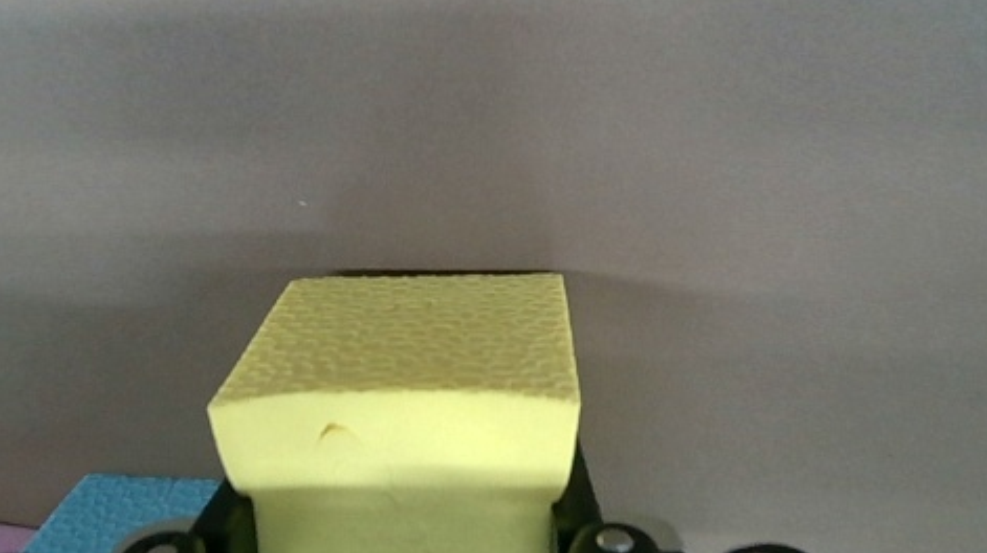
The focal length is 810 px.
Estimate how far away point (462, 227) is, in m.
0.182
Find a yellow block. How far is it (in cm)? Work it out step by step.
Position in the image: (392, 422)
Edge pixels: (227, 474), (566, 474)
Apparent span = 566 - 227 = 339 px
True span: about 5.3 cm
Depth = focal length * true span / apparent span = 810 * 5.3 / 339 = 12.7 cm
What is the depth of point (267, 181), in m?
0.185
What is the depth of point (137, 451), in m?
0.214
